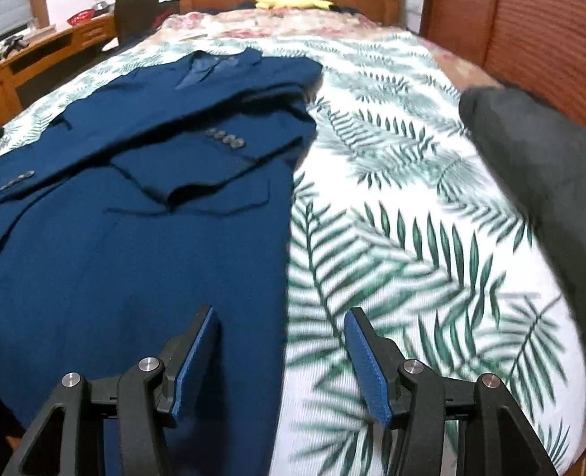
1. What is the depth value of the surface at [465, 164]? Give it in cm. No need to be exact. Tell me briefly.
Maybe 25 cm.
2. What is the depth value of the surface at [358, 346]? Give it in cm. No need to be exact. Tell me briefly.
Maybe 10 cm.
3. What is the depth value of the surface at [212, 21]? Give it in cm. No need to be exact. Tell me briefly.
Maybe 114 cm.
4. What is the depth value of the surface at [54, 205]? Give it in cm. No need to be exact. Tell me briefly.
Maybe 18 cm.
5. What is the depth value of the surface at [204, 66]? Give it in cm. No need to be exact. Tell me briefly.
Maybe 48 cm.
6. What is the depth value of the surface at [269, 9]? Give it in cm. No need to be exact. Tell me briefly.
Maybe 119 cm.
